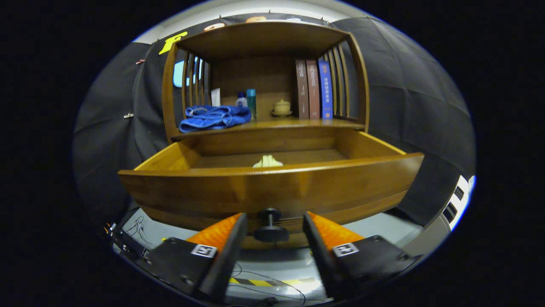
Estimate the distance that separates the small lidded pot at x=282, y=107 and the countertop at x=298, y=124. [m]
About 0.241 metres, straight-line.

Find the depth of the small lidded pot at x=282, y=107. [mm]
It's about 515 millimetres away.

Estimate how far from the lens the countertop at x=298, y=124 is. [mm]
It's about 321 millimetres away.

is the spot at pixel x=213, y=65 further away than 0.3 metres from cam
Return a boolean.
true

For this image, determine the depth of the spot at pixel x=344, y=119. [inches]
Depth: 16.3 inches.

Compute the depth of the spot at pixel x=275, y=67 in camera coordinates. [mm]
Close to 514 millimetres.

